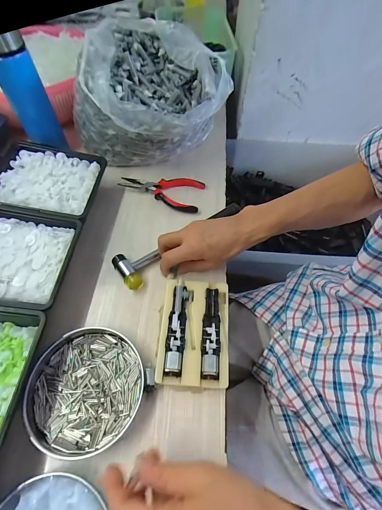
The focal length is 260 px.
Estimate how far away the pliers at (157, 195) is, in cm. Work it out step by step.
Opposite edges: (117, 184), (198, 209)
True size across the line of sight ≈ 15.8 cm
Size in pixels = √((198 - 117)² + (209 - 184)²) = 85 px
Distance = focal length × true size / size in pixels = 260 × 15.8 / 85 = 48.3 cm
